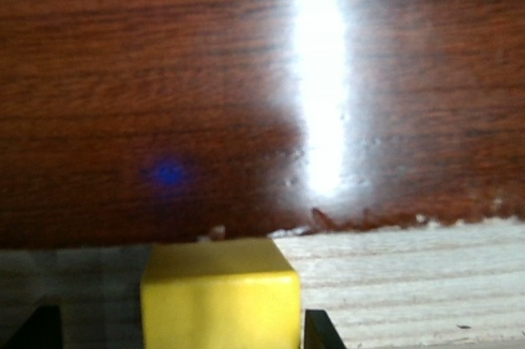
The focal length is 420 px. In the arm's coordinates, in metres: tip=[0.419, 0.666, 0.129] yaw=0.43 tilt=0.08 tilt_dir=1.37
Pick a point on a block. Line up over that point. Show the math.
Block: at (220, 328)
Spot straight below the gripper: (186, 319)
Gap right in the picture ≈ 0.010 m
Gap up in the picture ≈ 0.011 m (measured parallel to the ground, though from here the point appears below the landing spot)
Picture right, in the arm's axes = (cos(yaw), sin(yaw)) = (cos(0.43), sin(0.43)) = (0.909, 0.417)
Picture up, in the arm's axes = (-sin(yaw), cos(yaw)) = (-0.417, 0.909)
Move = gap right × picture right + gap up × picture up = 0.010 × (0.909, 0.417) + 0.011 × (-0.417, 0.909) = (0.005, 0.014) m
New position = tip + move = (0.419, 0.666) + (0.005, 0.014) = (0.424, 0.680) m
Distance to move = √(0.005² + 0.014²) = 0.015 m
Already lined up (within 0.02 m)? 0.015 < 0.02, so yes
